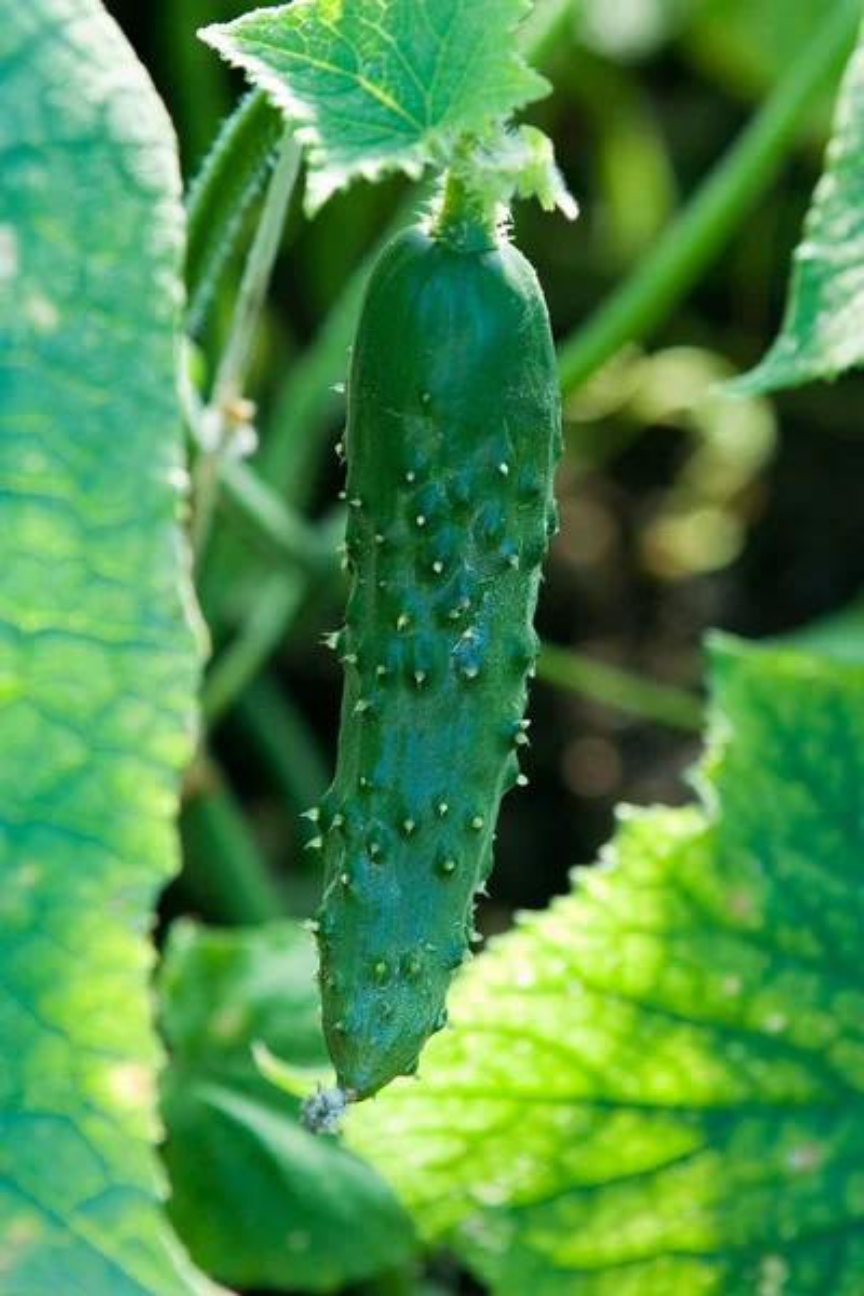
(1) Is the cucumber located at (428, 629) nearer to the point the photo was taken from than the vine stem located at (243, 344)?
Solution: yes
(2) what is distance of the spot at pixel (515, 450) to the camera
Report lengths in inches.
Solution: approx. 15.0 in
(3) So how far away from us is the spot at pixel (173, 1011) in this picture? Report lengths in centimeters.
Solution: approx. 55.2 cm
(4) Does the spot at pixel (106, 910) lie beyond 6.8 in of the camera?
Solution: yes
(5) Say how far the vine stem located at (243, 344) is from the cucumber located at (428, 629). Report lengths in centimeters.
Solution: approx. 11.0 cm
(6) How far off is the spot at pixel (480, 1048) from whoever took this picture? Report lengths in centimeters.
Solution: approx. 48.4 cm
